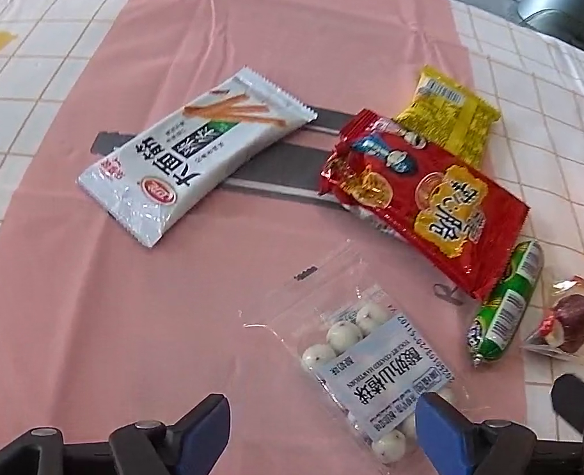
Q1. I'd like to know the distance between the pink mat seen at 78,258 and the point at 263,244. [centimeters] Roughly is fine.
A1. 10 centimeters

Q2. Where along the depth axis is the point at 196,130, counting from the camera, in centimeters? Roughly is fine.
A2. 28 centimeters

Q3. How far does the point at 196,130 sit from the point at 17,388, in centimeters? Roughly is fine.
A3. 17 centimeters

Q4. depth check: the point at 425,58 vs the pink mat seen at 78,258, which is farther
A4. The point at 425,58

